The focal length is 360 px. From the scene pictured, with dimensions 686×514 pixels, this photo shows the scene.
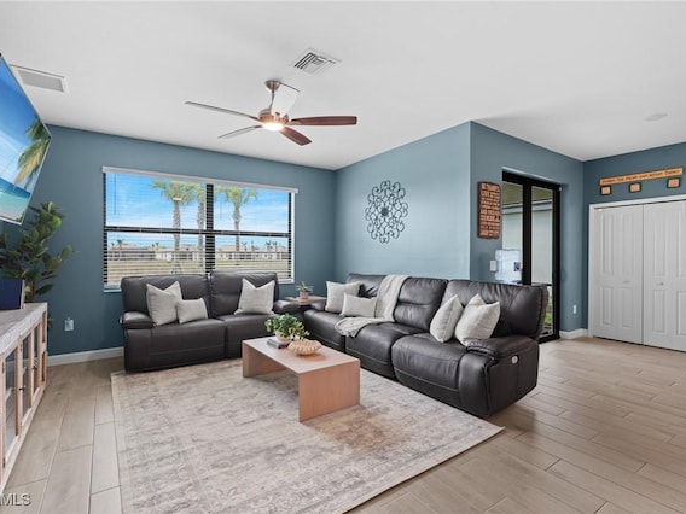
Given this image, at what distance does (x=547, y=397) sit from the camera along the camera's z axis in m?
3.27

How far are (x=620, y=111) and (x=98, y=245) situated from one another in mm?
6022

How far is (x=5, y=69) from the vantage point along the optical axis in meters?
2.01

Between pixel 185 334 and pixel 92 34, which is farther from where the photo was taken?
pixel 185 334

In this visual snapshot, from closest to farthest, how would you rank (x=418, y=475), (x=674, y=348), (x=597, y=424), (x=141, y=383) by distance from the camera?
(x=418, y=475), (x=597, y=424), (x=141, y=383), (x=674, y=348)

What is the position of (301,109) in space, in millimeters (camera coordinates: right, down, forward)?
(-426, -1492, 3610)

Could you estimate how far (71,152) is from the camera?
13.5ft

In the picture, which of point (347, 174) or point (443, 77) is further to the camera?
point (347, 174)

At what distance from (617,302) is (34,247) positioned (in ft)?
24.5

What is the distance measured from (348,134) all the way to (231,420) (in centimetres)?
339

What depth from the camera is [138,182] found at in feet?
15.1

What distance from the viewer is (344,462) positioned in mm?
2167

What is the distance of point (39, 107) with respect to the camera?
3522 millimetres

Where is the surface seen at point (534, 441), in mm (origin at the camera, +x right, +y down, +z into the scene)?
(1308, 1262, 2499)

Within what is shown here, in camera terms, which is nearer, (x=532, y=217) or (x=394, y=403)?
(x=394, y=403)

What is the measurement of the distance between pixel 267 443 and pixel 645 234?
19.0 ft

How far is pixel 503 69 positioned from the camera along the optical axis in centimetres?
289

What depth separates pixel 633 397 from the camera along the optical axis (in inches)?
130

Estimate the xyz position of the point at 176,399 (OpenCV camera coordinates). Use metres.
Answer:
(-1.42, 1.22, 3.03)

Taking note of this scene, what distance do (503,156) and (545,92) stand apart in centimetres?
120

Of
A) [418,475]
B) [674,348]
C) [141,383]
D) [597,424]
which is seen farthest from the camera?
[674,348]

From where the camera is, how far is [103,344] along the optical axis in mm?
4278

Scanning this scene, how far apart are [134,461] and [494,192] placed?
427cm
